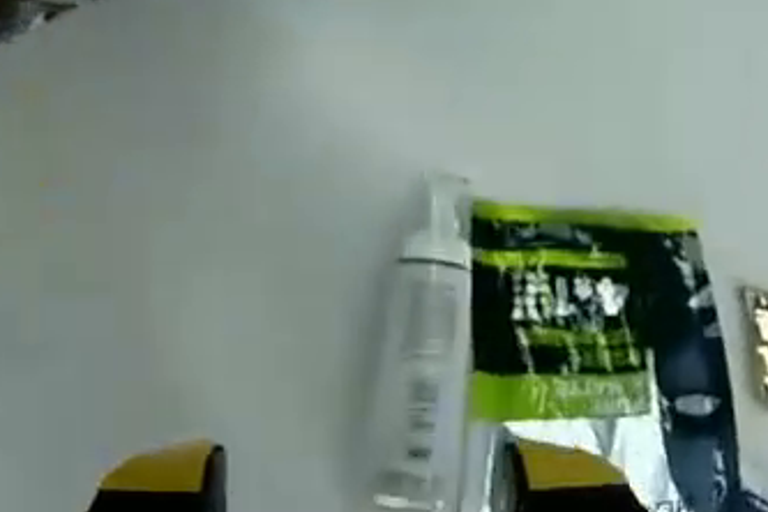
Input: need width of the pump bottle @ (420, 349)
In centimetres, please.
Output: ~2.8 centimeters.
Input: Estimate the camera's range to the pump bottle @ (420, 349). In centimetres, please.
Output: ~15.3 centimeters.
